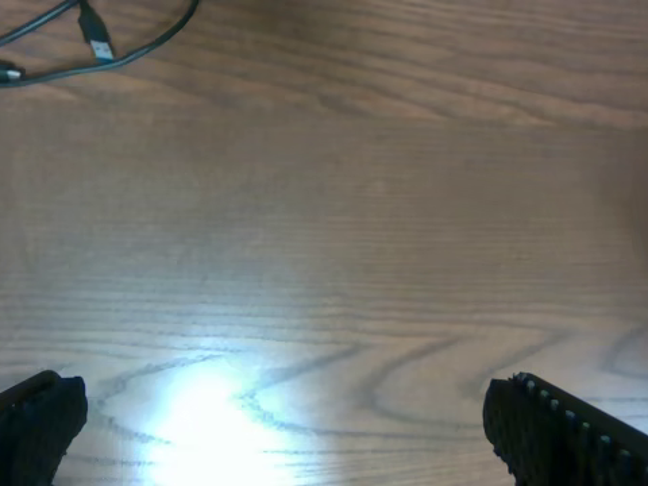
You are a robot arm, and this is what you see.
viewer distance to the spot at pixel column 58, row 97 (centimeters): 27.5
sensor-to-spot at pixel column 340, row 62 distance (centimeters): 32.9
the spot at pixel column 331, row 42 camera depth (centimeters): 32.6
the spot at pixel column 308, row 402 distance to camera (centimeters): 34.4
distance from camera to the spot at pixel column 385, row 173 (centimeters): 34.6
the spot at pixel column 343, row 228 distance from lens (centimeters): 34.0
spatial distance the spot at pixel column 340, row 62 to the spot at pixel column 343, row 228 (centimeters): 12.4
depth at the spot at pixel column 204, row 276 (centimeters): 31.3
